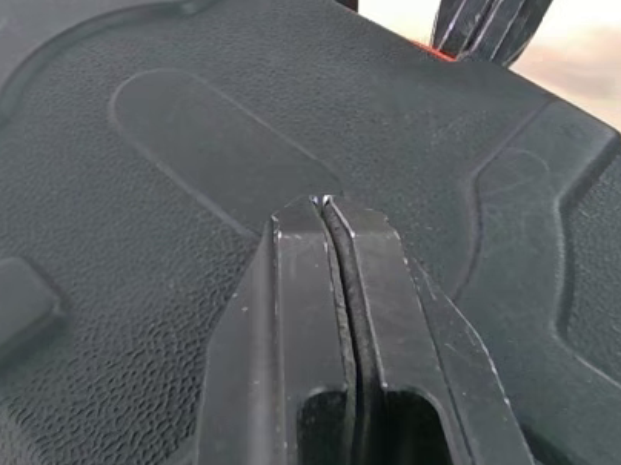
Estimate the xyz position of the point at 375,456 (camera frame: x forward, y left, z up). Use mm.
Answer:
(64, -6, -23)

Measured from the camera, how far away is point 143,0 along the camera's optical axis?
0.155 m

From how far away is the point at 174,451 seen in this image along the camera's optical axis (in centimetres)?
9.7

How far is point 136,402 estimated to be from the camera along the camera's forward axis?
10.0 centimetres

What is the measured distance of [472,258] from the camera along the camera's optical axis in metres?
0.121

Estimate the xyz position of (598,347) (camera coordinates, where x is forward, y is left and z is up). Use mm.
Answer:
(115, -52, -21)

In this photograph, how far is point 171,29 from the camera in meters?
0.155

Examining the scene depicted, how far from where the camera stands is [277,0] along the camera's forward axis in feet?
0.543

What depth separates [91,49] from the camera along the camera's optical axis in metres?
0.149

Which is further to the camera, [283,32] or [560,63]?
[560,63]

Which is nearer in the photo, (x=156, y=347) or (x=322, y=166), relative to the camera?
(x=156, y=347)

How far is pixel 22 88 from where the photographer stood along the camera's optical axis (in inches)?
5.45

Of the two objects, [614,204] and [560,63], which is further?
[560,63]

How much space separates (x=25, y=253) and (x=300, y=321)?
7.4 centimetres

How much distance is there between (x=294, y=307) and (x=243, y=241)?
5.1 centimetres

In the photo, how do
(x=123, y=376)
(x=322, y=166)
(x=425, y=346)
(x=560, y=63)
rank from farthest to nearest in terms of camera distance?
1. (x=560, y=63)
2. (x=322, y=166)
3. (x=123, y=376)
4. (x=425, y=346)

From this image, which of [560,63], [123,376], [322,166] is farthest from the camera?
[560,63]

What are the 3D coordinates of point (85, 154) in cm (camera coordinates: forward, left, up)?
(12.9, 4.9, 1.7)

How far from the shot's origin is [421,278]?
0.073 metres

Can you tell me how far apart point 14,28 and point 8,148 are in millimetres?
40

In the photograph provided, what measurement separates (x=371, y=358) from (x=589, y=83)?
0.209 metres

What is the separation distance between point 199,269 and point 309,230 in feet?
0.138

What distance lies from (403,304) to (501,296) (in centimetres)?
5.5
